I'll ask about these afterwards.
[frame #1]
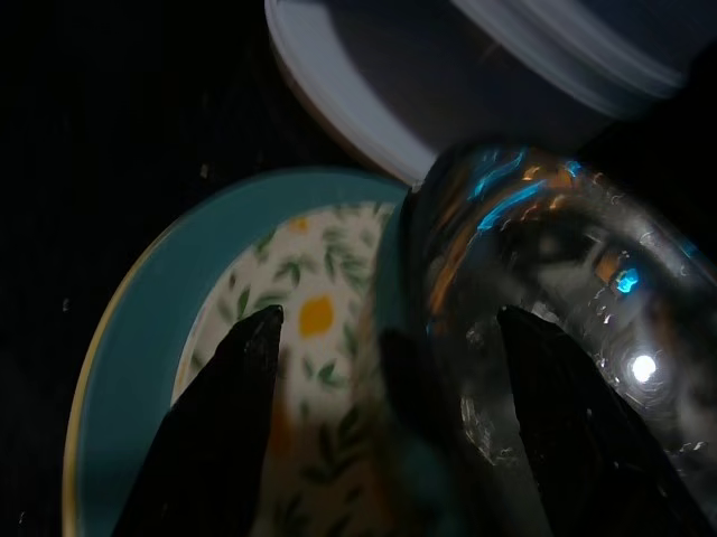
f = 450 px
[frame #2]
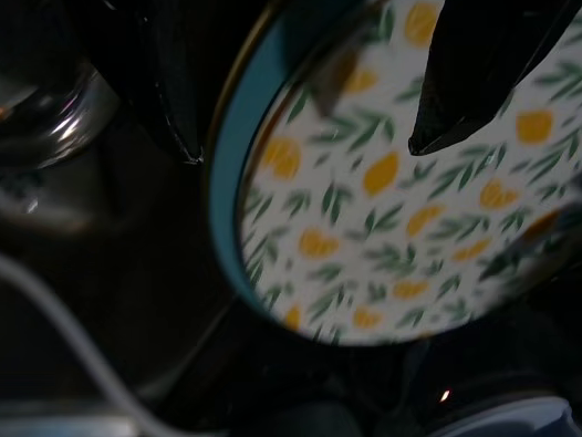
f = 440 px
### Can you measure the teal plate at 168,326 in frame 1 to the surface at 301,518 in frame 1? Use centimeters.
7.0 cm

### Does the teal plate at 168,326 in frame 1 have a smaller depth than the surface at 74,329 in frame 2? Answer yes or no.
Yes

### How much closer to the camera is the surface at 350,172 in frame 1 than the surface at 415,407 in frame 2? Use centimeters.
17.1 cm

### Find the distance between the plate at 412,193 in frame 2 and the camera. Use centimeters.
17.7 cm

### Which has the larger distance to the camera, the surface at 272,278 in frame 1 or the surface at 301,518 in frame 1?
The surface at 272,278 in frame 1

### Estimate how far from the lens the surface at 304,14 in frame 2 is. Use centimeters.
11.5 cm

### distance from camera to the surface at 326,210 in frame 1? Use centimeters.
19.6 cm

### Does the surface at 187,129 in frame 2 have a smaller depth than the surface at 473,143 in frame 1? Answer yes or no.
Yes

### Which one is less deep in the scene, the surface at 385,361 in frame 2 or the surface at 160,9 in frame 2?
The surface at 160,9 in frame 2

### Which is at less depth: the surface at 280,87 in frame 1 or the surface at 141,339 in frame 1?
The surface at 141,339 in frame 1

